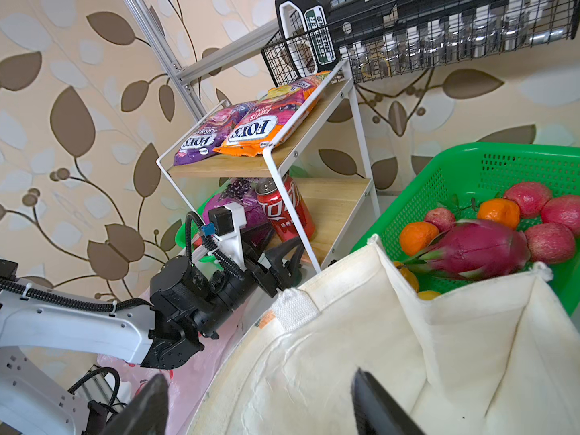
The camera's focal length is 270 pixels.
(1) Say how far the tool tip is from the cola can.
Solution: 0.336 meters
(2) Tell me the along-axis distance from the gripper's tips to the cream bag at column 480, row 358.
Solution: 0.107 meters
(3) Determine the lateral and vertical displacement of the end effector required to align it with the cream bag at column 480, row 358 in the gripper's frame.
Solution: right 0.200 meters and down 0.117 meters
